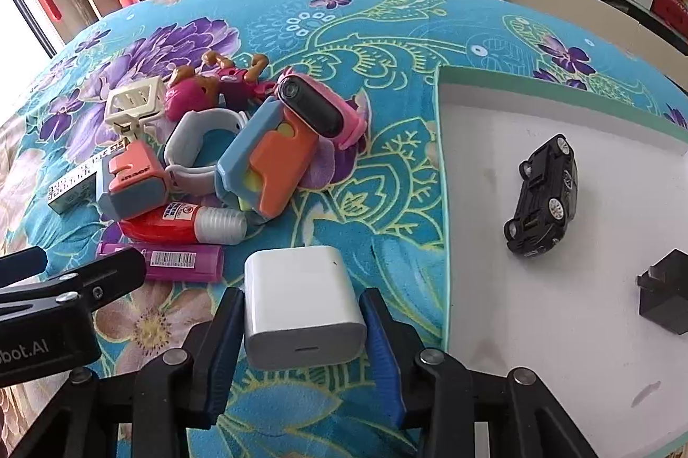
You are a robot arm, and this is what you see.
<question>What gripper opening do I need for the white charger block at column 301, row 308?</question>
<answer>Roughly 3.9 cm</answer>
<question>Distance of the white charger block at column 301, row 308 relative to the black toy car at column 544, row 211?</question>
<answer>Roughly 11.0 cm</answer>
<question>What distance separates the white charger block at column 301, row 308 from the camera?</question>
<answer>Roughly 10.5 cm</answer>
